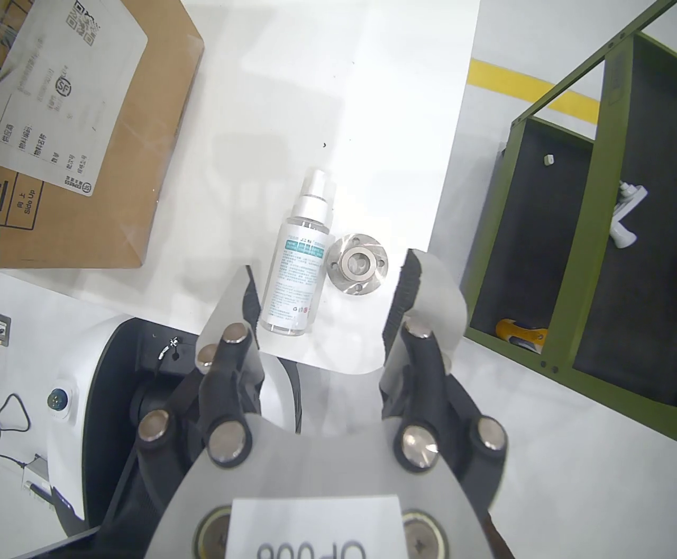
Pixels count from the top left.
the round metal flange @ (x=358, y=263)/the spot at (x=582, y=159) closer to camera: The round metal flange @ (x=358, y=263)
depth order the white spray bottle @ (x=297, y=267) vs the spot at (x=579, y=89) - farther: The spot at (x=579, y=89)
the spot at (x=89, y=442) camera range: 51.6 centimetres
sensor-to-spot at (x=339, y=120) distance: 23.6 centimetres
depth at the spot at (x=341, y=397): 83.4 centimetres
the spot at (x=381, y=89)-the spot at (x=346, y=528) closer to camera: The spot at (x=346, y=528)
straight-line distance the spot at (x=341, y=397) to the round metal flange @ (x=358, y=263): 74.4 centimetres
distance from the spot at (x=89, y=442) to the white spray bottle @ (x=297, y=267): 69.6 centimetres
